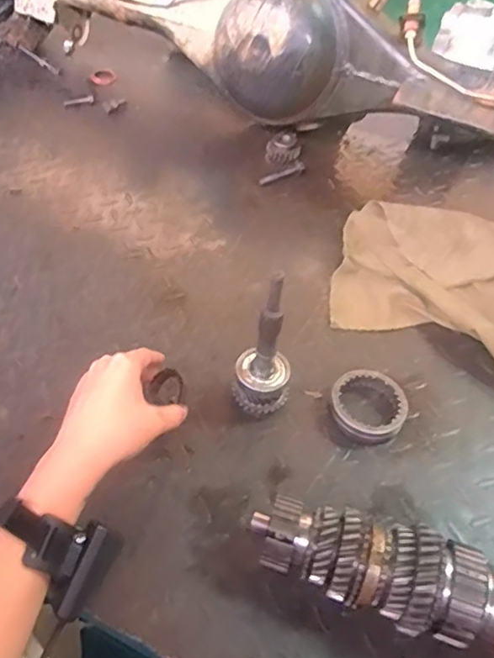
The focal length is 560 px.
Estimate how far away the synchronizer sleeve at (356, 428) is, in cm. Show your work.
Opposite edges: (328, 407), (409, 407)
Physical size: about 7.7 cm
Size in the image = 409 - 328 = 81 px
Depth = focal length * physical size / size in the image = 560 * 7.7 / 81 = 53.2 cm
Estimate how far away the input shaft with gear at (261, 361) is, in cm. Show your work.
Opposite edges: (278, 274), (258, 418)
Physical size: about 13.0 cm
Size in the image = sqrt((278 - 258)^2 + (418 - 274)^2) = 145 px
Depth = focal length * physical size / size in the image = 560 * 13.0 / 145 = 50.2 cm
